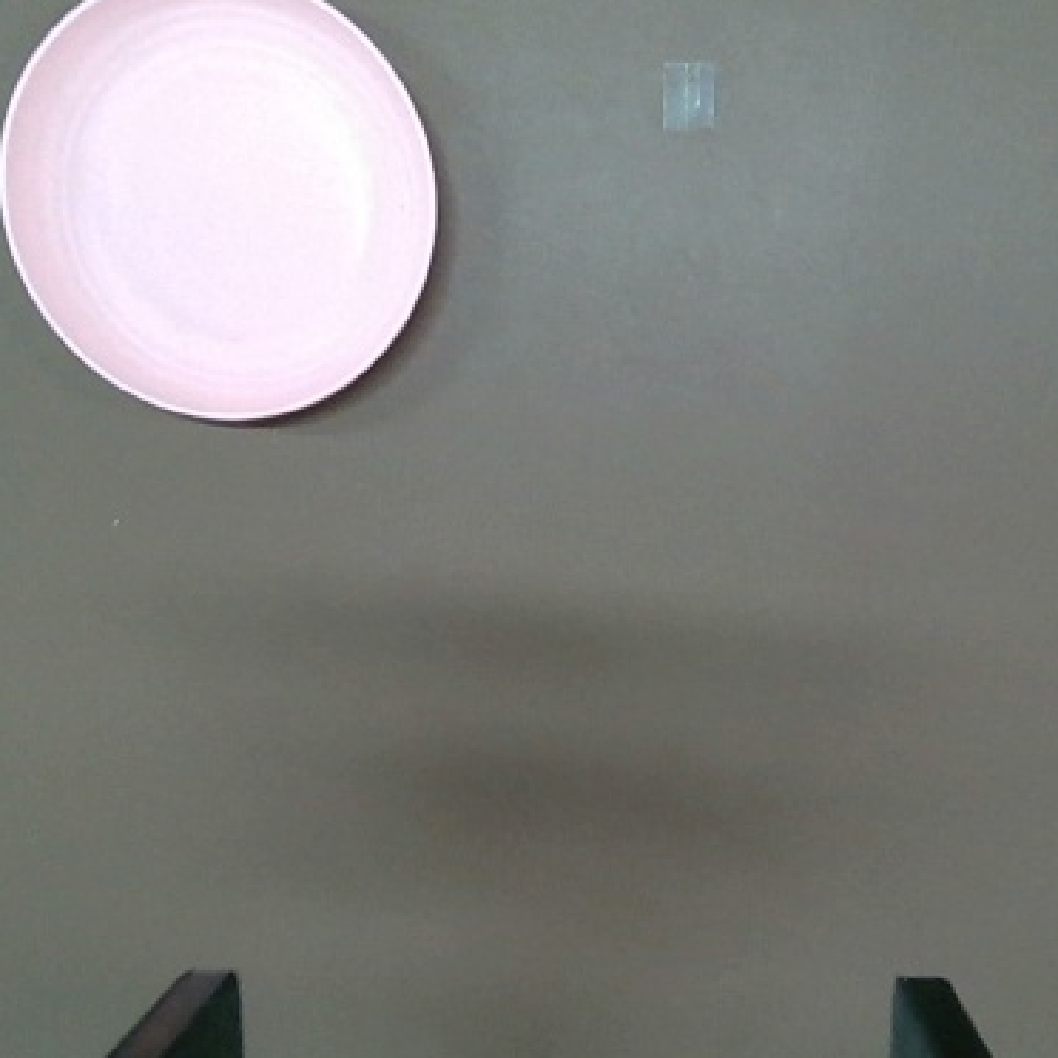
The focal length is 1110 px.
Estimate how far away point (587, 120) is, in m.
0.516
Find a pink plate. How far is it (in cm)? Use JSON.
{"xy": [217, 174], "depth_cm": 51.6}
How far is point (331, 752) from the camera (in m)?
0.576
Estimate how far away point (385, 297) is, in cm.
51.8
